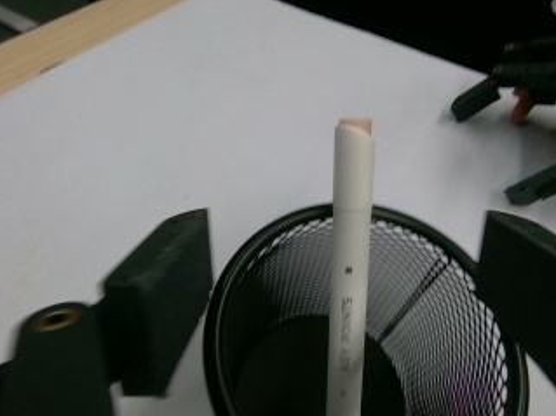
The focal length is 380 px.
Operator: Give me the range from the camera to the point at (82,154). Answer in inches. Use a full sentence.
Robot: From where the picture was taken, the point at (82,154) is about 11.0 in away.
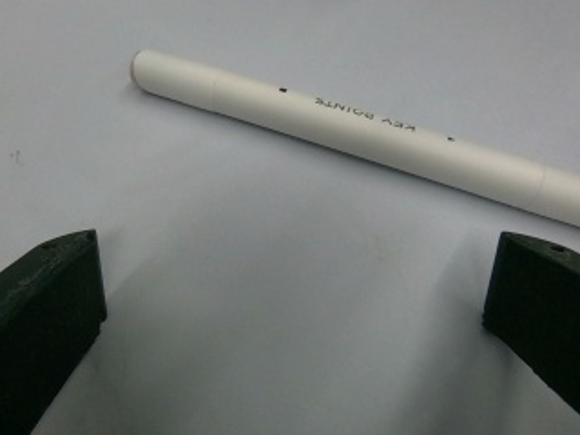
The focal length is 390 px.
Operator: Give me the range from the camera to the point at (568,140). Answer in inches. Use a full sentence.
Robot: From where the picture was taken, the point at (568,140) is about 5.1 in away.
